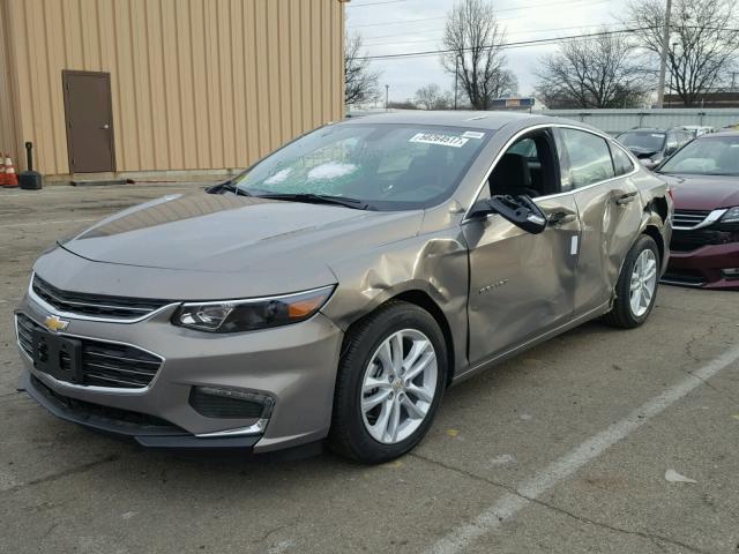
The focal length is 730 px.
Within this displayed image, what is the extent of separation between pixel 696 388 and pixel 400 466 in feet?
6.78

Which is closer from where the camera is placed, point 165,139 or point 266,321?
point 266,321

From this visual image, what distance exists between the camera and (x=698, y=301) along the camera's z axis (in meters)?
6.43

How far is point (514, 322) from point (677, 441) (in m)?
0.98

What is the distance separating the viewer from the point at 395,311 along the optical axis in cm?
316

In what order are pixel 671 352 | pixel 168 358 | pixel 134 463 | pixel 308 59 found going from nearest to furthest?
pixel 168 358 < pixel 134 463 < pixel 671 352 < pixel 308 59

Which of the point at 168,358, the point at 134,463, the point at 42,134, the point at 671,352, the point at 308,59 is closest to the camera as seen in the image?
the point at 168,358

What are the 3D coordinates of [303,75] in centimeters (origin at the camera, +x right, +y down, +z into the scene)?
(-191, -578, 2105)

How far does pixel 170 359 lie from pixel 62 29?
15298 millimetres

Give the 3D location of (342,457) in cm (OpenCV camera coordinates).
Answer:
(-12, 79, 321)

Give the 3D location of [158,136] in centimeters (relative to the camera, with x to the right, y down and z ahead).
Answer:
(-520, -346, 1809)

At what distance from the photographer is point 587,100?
2653 inches

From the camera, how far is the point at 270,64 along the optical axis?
20109 millimetres

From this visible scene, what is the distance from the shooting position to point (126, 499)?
2.93 meters

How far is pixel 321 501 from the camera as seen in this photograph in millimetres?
2943

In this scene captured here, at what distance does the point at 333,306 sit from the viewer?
113 inches

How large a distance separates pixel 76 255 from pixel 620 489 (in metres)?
2.52

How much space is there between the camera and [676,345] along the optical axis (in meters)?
5.12

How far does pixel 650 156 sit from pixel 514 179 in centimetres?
538

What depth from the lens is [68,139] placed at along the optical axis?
53.3 feet

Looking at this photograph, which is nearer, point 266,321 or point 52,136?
point 266,321

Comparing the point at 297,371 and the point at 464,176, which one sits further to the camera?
the point at 464,176

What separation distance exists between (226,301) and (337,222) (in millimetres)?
784
